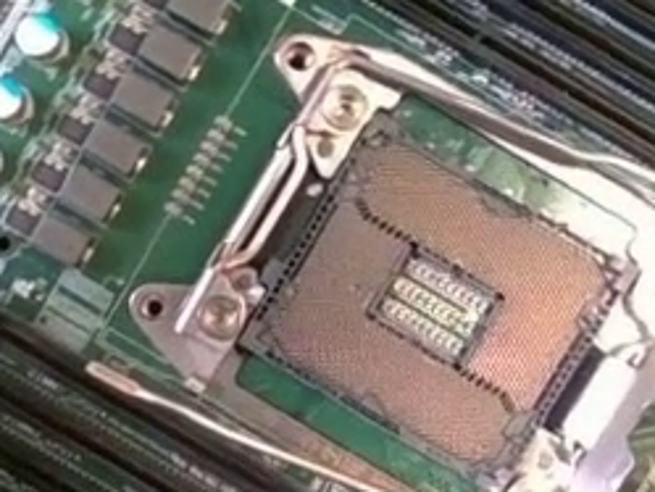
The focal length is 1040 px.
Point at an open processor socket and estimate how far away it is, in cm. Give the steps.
Position in the image: (437, 290)
Edges: (377, 422), (517, 121)
Apparent span = √((517 - 377)² + (422 - 121)²) = 332 px
Real span ≈ 6.3 cm
Distance = focal length · real span / apparent span = 1040 · 6.3 / 332 = 19.7 cm
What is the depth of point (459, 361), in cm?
20.0
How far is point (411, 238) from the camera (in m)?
0.199
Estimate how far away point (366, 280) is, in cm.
20.0
